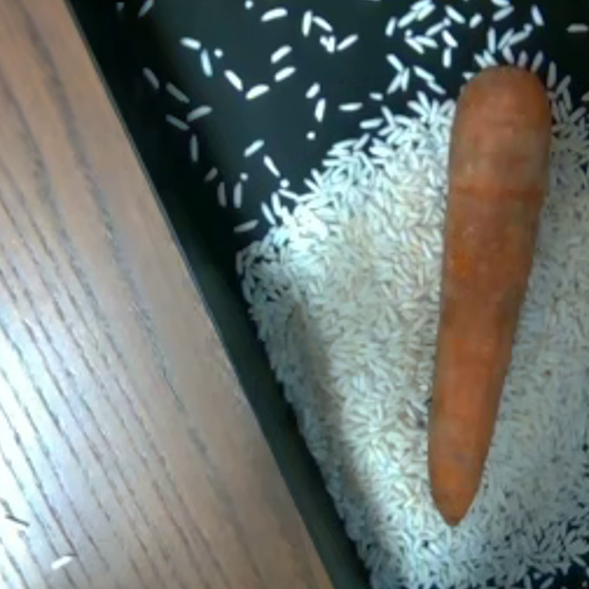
**What's the grasp width for the carrot at (503, 122)? Round it. Reply in plain English.**
The true width of the carrot at (503, 122) is 2 cm.

**longest dimension the carrot at (503, 122)
Round it. Reply in plain English.**
The overall length of the carrot at (503, 122) works out to 12 cm.

